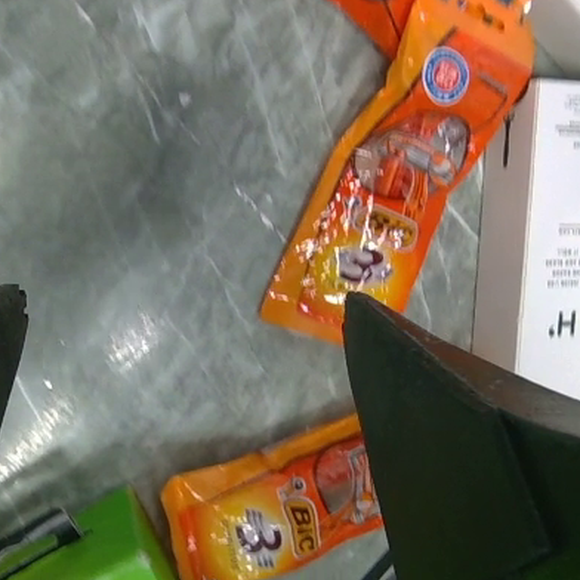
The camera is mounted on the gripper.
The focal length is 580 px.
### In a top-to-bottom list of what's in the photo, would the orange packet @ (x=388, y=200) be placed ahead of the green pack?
Yes

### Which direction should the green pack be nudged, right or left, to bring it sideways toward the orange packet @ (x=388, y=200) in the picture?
Right

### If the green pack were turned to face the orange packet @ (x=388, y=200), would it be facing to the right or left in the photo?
Right

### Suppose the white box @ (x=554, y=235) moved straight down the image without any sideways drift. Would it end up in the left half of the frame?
No

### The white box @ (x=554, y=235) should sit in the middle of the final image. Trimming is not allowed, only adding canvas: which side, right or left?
Right

